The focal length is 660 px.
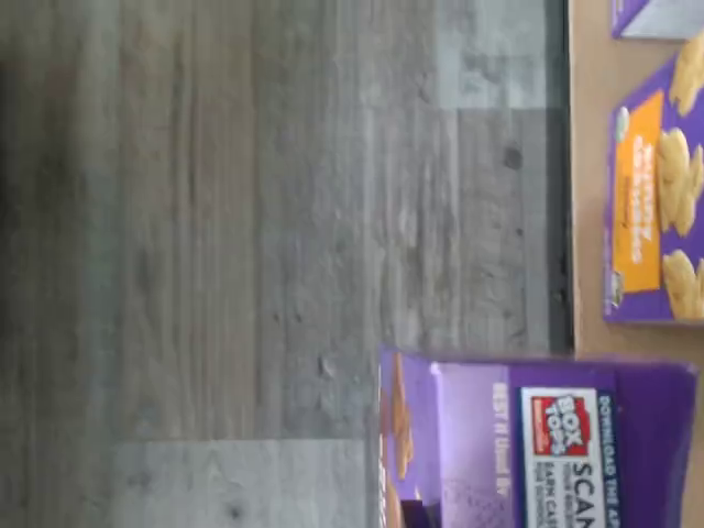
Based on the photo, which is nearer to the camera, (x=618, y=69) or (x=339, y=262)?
(x=618, y=69)

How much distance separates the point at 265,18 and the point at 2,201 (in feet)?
0.790

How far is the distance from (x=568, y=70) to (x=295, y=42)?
203 mm

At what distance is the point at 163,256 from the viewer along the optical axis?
497 millimetres

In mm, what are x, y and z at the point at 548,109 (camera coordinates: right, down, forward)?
(142, -127, 507)

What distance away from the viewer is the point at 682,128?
1.065 feet

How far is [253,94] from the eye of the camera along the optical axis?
1.658 feet

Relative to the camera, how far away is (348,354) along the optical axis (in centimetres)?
49.3

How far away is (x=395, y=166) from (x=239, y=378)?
0.648ft

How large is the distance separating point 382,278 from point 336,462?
0.139 metres

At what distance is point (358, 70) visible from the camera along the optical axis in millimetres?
507

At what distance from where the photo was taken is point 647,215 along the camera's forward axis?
0.362 meters

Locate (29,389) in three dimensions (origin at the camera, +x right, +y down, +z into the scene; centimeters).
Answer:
(-24.4, 8.3, 49.0)

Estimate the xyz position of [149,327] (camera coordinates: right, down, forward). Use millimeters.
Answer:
(-157, 38, 493)

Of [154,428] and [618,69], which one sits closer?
[618,69]

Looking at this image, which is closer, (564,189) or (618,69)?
(618,69)

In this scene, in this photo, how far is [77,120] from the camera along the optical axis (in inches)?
19.80

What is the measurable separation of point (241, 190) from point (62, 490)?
0.834ft

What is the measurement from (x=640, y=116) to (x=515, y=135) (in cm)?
13.4

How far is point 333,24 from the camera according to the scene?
509 millimetres

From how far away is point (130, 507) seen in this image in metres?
0.485
